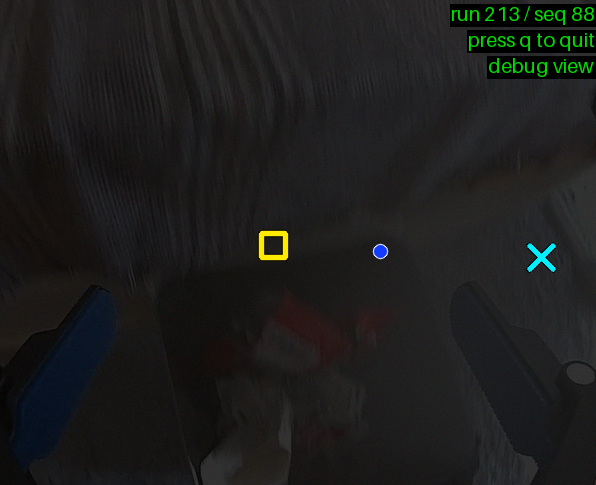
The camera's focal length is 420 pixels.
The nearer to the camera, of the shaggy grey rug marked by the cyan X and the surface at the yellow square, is the surface at the yellow square.
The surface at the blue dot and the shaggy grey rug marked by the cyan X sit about 0.464 m from each other.
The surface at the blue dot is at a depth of 0.313 m.
